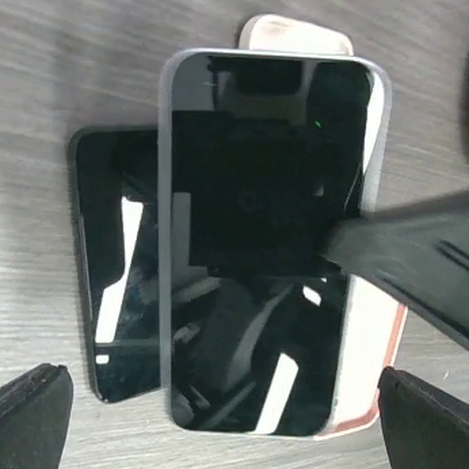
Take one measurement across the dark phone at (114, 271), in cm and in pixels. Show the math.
Physical size ≈ 14.3 cm
Opposite edges: (112, 129), (116, 401)
Apparent size = √((116 - 112)² + (401 - 129)²) = 272 px
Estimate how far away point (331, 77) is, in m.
0.168
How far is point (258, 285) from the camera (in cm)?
19.1
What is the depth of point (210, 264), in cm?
18.6
